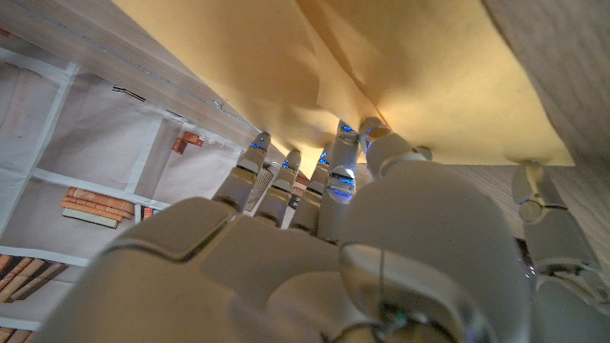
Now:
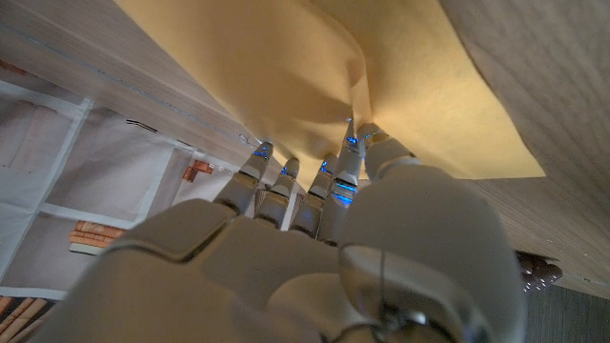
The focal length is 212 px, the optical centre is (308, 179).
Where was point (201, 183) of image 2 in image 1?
[191, 155]
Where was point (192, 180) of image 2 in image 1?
[181, 152]
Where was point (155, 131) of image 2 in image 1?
[143, 99]
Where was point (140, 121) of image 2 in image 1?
[127, 89]
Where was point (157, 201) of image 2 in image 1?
[147, 172]
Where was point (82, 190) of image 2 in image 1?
[73, 157]
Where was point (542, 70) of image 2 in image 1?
out of view
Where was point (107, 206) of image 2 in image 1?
[98, 174]
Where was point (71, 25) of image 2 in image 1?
out of view
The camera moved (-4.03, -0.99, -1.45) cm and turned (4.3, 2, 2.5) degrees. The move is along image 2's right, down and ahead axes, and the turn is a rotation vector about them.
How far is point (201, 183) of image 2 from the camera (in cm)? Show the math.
Same point in image 1: (191, 155)
Lens distortion: small
Corrected for the turn = (191, 155) rotated by (-4.3, -2, -2.5) degrees = (181, 176)
Disparity in x = 181 - 201 = -20 px
Pixels from centre = 181 - 308 = -127 px
Depth = (focal length × move right - pixels from centre × move ahead) / disparity = (212 × (-4.03) - (-127) × (-1.45)) / (-20) = (-854.36 - 184.15) / (-20) = -1038.51 / (-20) = 51.9 cm
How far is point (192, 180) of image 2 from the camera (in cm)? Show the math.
Same point in image 1: (181, 152)
Lens distortion: small
Corrected for the turn = (181, 152) rotated by (-4.3, -2, -2.5) degrees = (171, 173)
Disparity in x = 171 - 192 = -21 px
Pixels from centre = 171 - 308 = -137 px
Depth = (focal length × move right - pixels from centre × move ahead) / disparity = (212 × (-4.03) - (-137) × (-1.45)) / (-21) = (-854.36 - 198.65) / (-21) = -1053.01 / (-21) = 50.1 cm
